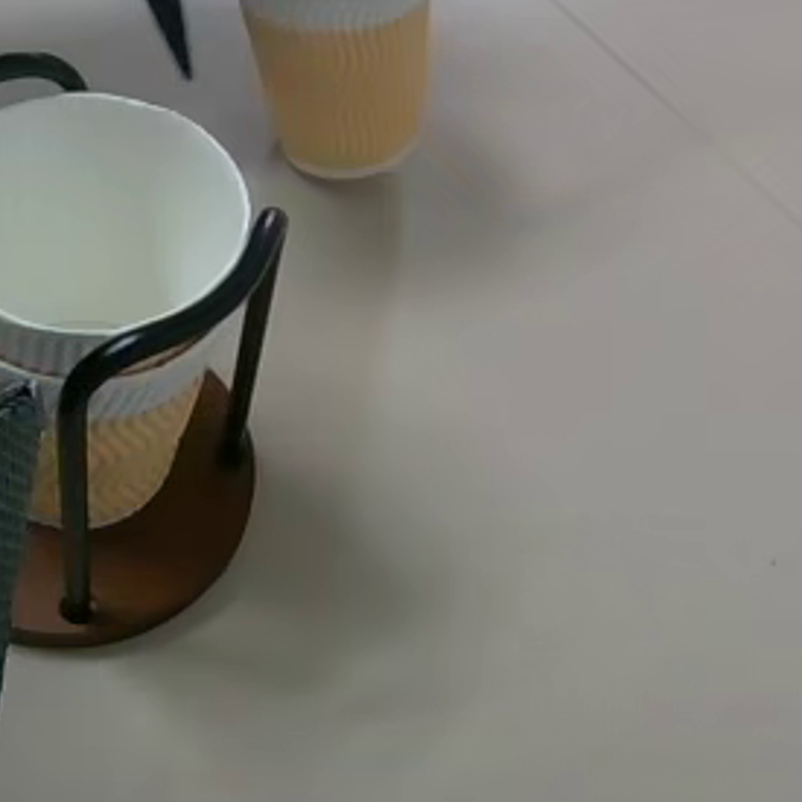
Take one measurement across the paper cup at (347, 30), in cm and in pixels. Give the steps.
Actual size ~ 6.2 cm
Endpoints: (257, 56), (429, 8)
Size in pixels = sqrt((429 - 257)**2 + (56 - 8)**2) = 179 px
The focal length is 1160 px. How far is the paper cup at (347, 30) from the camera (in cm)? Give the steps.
Distance = focal length * actual size / size in pixels = 1160 * 6.2 / 179 = 40.2 cm
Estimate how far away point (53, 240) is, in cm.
27.4
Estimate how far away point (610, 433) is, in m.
0.383
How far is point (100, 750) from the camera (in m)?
0.291
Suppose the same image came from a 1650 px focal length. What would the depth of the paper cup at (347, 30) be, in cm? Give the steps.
Distance = focal length * actual size / size in pixels = 1650 * 6.2 / 179 = 57.2 cm
